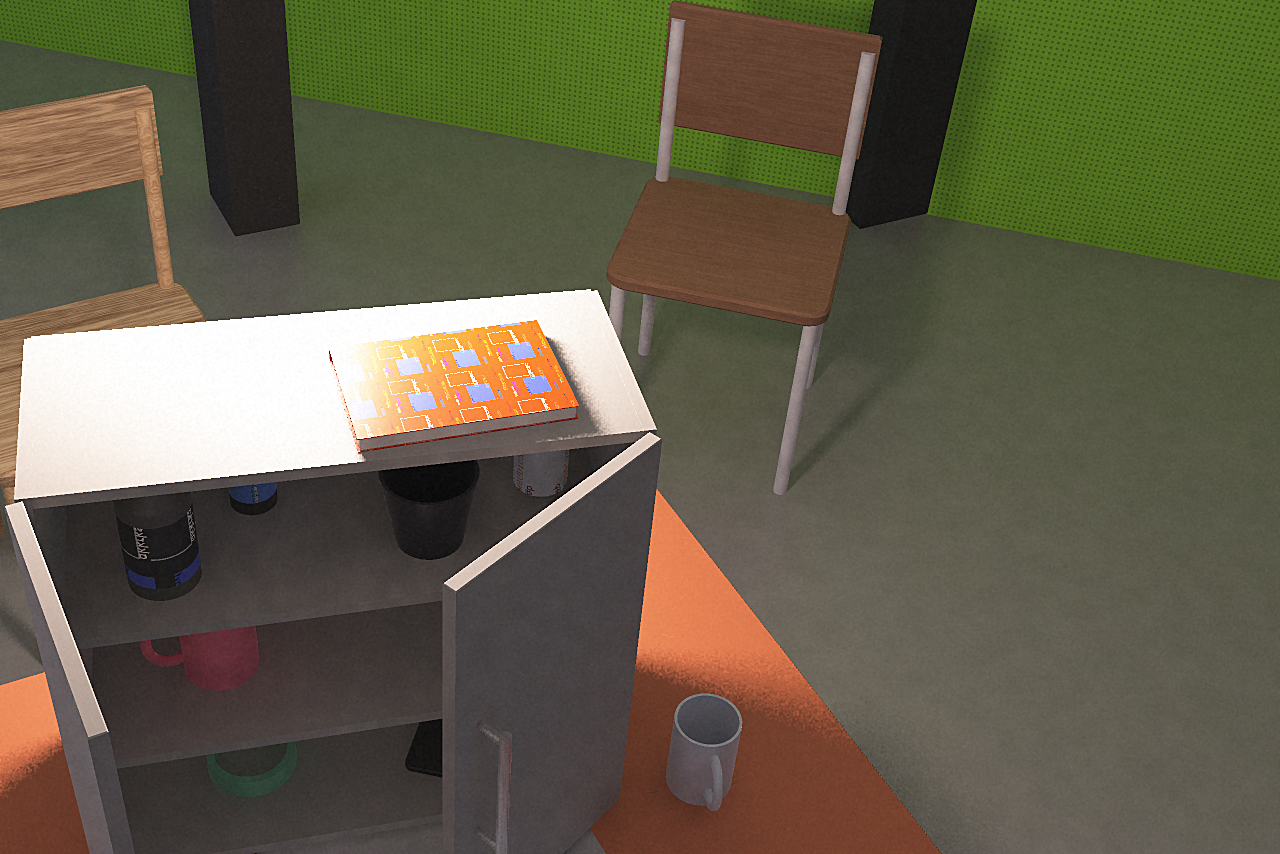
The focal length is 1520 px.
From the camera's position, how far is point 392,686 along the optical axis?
148.7cm

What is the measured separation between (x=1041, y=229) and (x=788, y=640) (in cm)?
171.9

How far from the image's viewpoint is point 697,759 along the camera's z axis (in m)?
1.575

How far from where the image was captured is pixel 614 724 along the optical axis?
1508 millimetres

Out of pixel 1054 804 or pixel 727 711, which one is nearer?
pixel 727 711

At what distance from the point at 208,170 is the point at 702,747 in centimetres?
272.4

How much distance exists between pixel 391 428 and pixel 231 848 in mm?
536

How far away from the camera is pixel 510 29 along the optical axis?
159.47 inches

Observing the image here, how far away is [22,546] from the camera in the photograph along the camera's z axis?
3.737ft

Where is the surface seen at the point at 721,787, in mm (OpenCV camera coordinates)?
(84, 370, 1554)

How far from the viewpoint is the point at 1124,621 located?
2.956 metres

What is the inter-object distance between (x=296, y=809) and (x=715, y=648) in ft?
1.706

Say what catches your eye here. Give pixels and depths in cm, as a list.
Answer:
- mug (699,762): 157.7 cm
- book (450,385): 130.8 cm

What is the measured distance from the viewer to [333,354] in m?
1.329

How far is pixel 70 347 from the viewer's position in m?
1.330

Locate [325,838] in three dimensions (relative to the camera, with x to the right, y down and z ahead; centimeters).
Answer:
(-32.1, 42.0, 154.6)

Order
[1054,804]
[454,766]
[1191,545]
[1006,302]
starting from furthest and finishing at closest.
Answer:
[1006,302] > [1191,545] > [1054,804] > [454,766]

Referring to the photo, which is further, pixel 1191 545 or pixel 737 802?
pixel 1191 545
